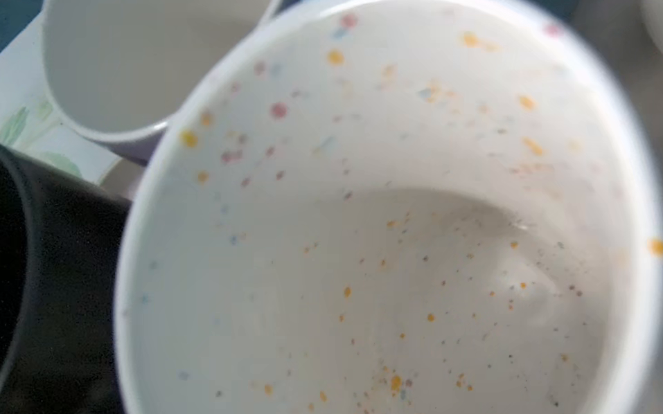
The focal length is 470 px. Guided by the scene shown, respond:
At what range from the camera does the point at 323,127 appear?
3.29 inches

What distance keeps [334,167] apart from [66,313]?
0.216 ft

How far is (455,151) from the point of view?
91mm

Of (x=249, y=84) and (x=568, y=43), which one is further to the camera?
(x=249, y=84)

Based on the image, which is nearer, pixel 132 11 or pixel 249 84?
pixel 249 84

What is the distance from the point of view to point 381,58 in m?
0.074

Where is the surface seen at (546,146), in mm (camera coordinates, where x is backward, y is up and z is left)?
(-71, 9, -34)

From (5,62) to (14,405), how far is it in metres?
0.330

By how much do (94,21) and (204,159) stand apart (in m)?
0.099

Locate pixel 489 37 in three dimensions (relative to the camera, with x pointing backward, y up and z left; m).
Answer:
(-0.061, 0.020, -0.020)

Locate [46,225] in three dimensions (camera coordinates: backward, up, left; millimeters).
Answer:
(-119, -5, 56)

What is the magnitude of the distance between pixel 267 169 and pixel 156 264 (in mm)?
21

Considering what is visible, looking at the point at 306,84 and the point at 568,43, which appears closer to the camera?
the point at 568,43

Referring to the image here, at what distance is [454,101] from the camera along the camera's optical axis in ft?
0.252

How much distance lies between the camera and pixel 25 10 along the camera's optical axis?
1.456 feet

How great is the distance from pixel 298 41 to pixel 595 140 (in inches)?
1.67

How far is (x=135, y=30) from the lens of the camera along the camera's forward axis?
16.4 cm

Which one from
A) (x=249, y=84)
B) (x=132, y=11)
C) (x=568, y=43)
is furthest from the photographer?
(x=132, y=11)

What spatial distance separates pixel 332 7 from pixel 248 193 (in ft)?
0.099

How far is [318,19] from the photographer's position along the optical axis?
0.071 meters

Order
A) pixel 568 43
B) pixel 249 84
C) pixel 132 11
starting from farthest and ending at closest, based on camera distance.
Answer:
pixel 132 11 → pixel 249 84 → pixel 568 43

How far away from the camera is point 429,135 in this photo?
87 millimetres

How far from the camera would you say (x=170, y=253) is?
78 mm
